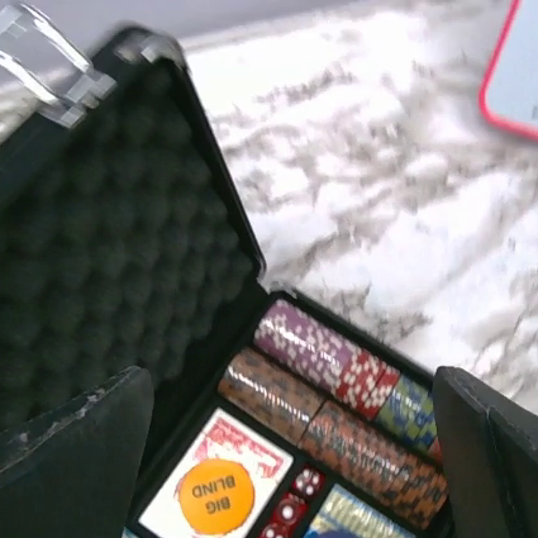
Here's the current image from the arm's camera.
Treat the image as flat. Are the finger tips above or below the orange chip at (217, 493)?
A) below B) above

B

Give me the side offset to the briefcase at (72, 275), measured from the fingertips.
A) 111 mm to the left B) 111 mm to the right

A

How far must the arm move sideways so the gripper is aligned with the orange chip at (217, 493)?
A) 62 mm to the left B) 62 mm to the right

A

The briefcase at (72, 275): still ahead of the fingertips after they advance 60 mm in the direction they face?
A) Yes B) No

A

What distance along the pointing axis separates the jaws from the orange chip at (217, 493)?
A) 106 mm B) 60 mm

B

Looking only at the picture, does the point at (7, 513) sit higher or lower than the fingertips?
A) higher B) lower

B

